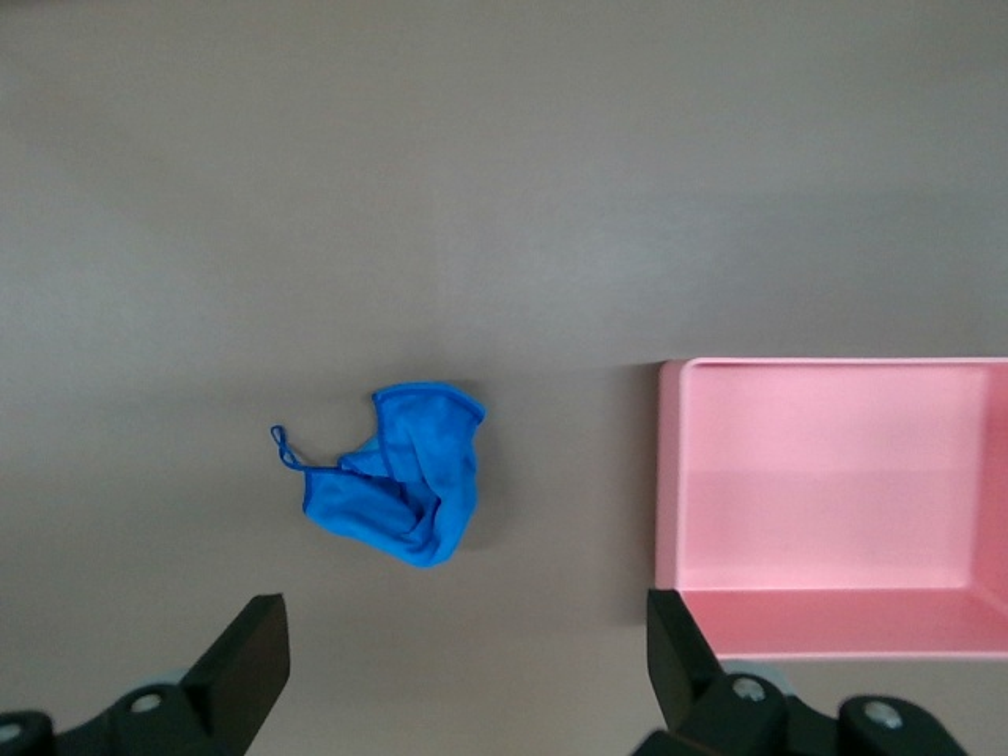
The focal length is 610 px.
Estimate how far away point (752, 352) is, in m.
0.553
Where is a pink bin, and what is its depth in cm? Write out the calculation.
Pixel: (835, 489)
Edge pixels: (831, 359), (831, 655)
Size in the image = 655 − 359 = 296 px
Real size ≈ 25.3 cm
Distance = focal length × real size ÷ size in the image = 610 × 25.3 ÷ 296 = 52.1 cm
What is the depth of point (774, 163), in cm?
53.8
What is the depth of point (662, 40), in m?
0.527
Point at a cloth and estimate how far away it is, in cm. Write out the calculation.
Pixel: (397, 495)
Edge pixels: (304, 512), (475, 455)
Size in the image = √((475 − 304)² + (512 − 455)²) = 180 px
Real size ≈ 16.8 cm
Distance = focal length × real size ÷ size in the image = 610 × 16.8 ÷ 180 = 56.9 cm
